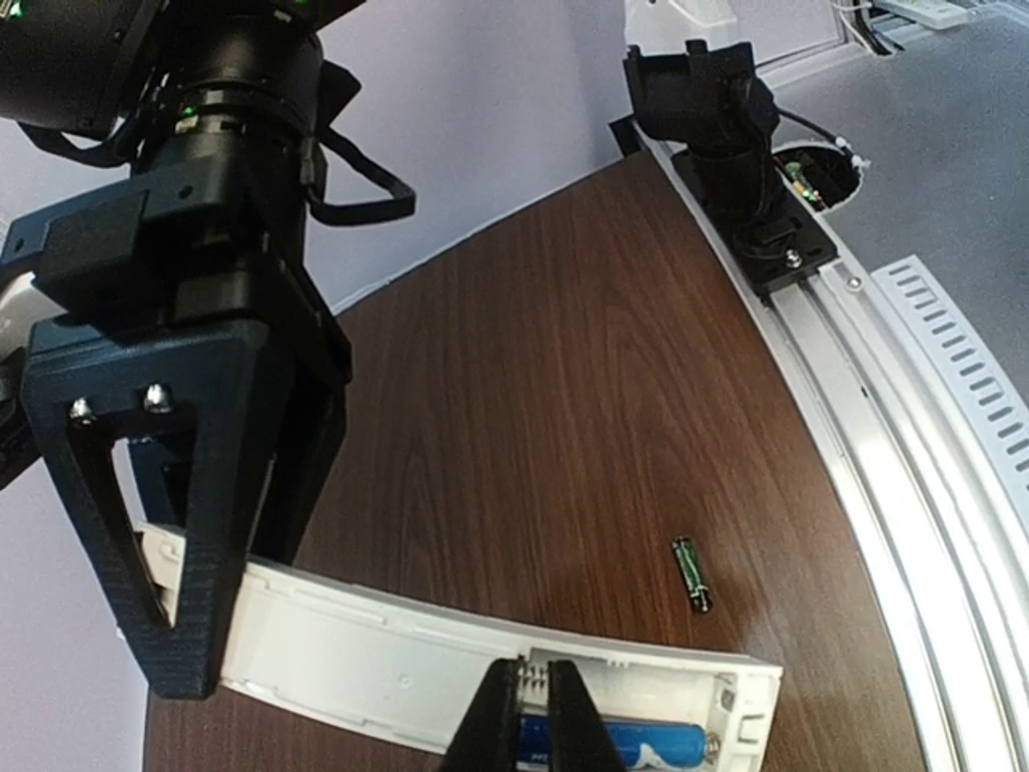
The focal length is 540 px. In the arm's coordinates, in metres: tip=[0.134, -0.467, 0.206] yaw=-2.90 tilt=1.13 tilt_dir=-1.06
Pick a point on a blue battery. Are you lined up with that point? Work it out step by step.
Blue battery: pixel (648, 747)
Going straight down, the gripper lands at: (545, 685)
Offset right in the image ≈ 0.016 m
Offset up in the image ≈ -0.013 m
Image right, in the arm's axes = (cos(yaw), sin(yaw)) = (cos(-2.90), sin(-2.90)) = (-0.971, -0.239)
Image up, in the arm's axes = (-sin(yaw), cos(yaw)) = (0.239, -0.971)
Move = offset right × image right + offset up × image up = 0.016 × (-0.971, -0.239) + (-0.013) × (0.239, -0.971) = (-0.019, 0.009) m
New position = tip + move = (0.134, -0.467) + (-0.019, 0.009) = (0.115, -0.458) m
Length of the move = √((-0.019)² + 0.009²) = 0.021 m
Lined up (within 0.02 m)? 0.021 ≥ 0.02, so no
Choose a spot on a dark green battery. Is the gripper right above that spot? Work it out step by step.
Dark green battery: pixel (684, 550)
Going straight down, the gripper lands at: (545, 685)
Offset right in the image ≈ -0.010 m (as if seen from straight overhead; perspective puts the point's pixel right of the landing spot)
Offset up in the image ≈ 0.090 m
Image right, in the arm's axes = (cos(yaw), sin(yaw)) = (cos(-2.90), sin(-2.90)) = (-0.971, -0.239)
Image up, in the arm's axes = (-sin(yaw), cos(yaw)) = (0.239, -0.971)
Move = offset right × image right + offset up × image up = -0.010 × (-0.971, -0.239) + 0.090 × (0.239, -0.971) = (0.031, -0.085) m
New position = tip + move = (0.134, -0.467) + (0.031, -0.085) = (0.165, -0.552) m
Length of the move = √(0.031² + (-0.085)²) = 0.090 m
Lined up (within 0.02 m)? 0.090 ≥ 0.02, so no
